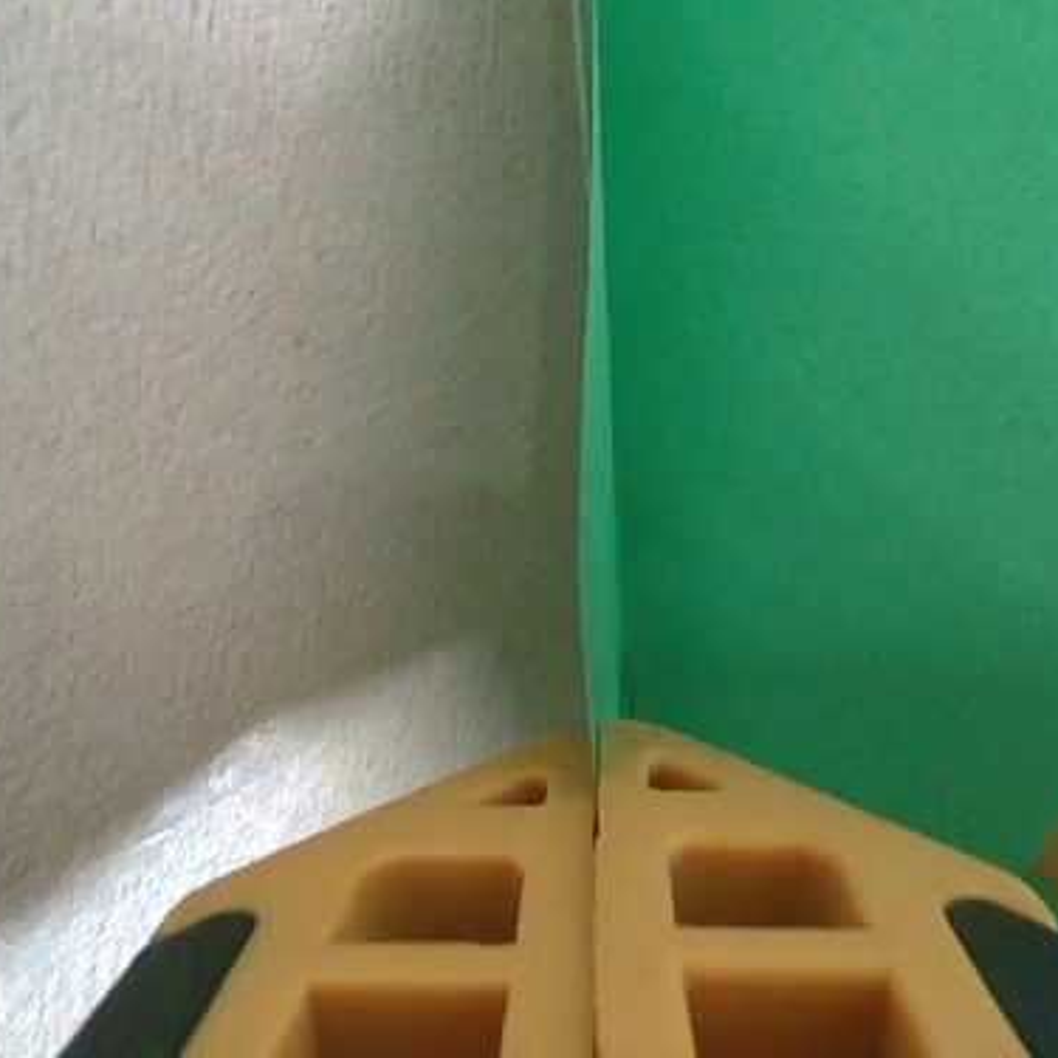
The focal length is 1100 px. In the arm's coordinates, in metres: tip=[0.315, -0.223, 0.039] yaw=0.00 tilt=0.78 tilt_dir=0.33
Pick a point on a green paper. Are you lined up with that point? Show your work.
Green paper: at (960, 269)
Where the gripper would land if it went straight down: (435, 679)
Error right in the image ≈ 0.035 m
Error up in the image ≈ 0.041 m
Image right, in the arm's axes = (cos(yaw), sin(yaw)) = (cos(0.00), sin(0.00)) = (1.000, 0.000)
Image up, in the arm's axes = (-sin(yaw), cos(yaw)) = (0.000, 1.000)
Move = error right * image right + error up * image up = 0.035 * (1.000, 0.000) + 0.041 * (0.000, 1.000) = (0.035, 0.041) m
New position = tip + move = (0.315, -0.223) + (0.035, 0.041) = (0.350, -0.182) m
Length of the move = sqrt(0.035^2 + 0.041^2) = 0.054 m
Lined up (within 0.02 m)? 0.054 >= 0.02, so no
